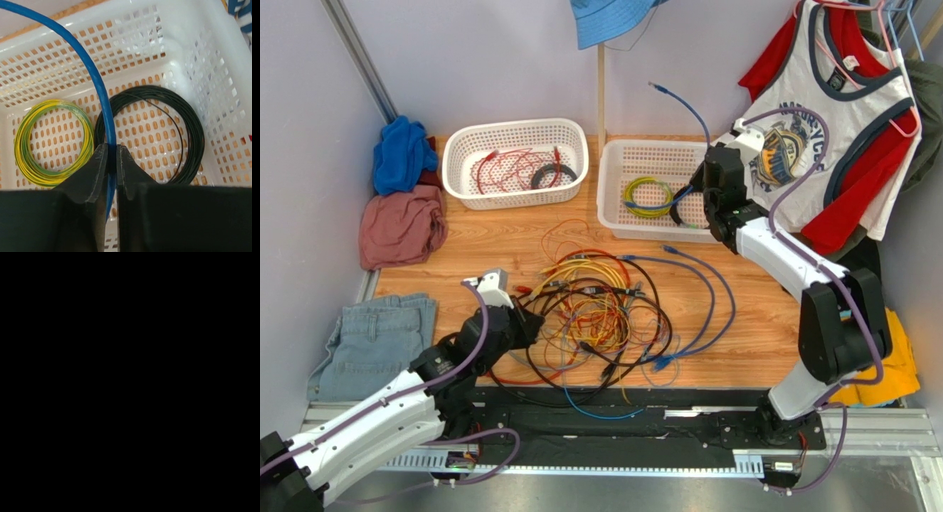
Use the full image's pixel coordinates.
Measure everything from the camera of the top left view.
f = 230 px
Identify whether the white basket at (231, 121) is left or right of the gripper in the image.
right
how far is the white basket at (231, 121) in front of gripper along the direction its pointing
around 5.6 centimeters
